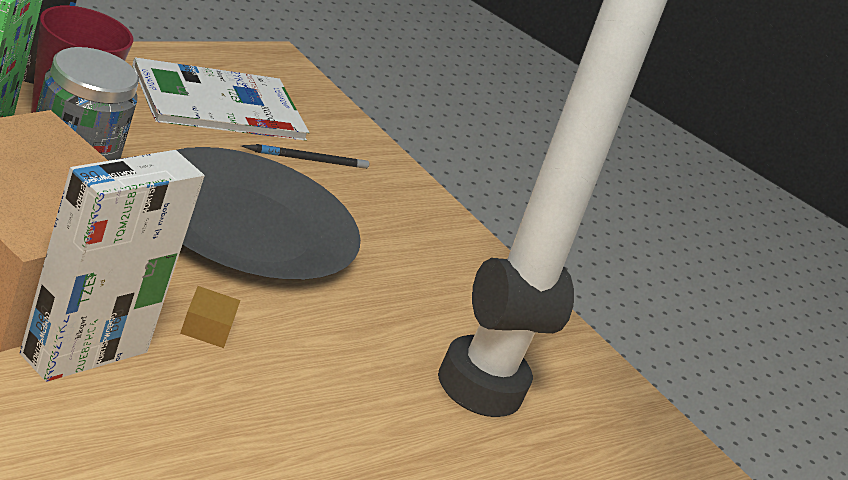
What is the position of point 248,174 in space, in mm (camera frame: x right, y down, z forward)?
(-175, -65, 1491)

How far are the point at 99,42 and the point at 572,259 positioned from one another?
2.00 metres

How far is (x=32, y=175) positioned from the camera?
1.21 metres

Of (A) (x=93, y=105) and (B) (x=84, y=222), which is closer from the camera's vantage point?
(B) (x=84, y=222)

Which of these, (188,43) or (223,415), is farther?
(188,43)

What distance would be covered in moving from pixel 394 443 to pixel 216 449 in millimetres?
159

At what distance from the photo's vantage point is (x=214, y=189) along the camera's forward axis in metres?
1.46

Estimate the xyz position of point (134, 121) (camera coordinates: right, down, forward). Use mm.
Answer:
(-295, -121, 1522)

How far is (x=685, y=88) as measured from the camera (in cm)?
418.9

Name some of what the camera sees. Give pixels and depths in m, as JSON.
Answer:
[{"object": "plate", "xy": [267, 217], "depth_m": 1.448}, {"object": "pen", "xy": [308, 155], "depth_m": 1.576}]

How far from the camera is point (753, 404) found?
3.09 meters

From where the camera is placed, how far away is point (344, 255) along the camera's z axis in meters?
1.41

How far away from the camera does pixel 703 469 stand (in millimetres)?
1356

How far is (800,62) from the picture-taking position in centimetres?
399.2

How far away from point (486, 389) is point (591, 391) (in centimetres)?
15.3

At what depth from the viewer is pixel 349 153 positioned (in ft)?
5.34

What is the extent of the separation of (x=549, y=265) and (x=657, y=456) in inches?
8.91
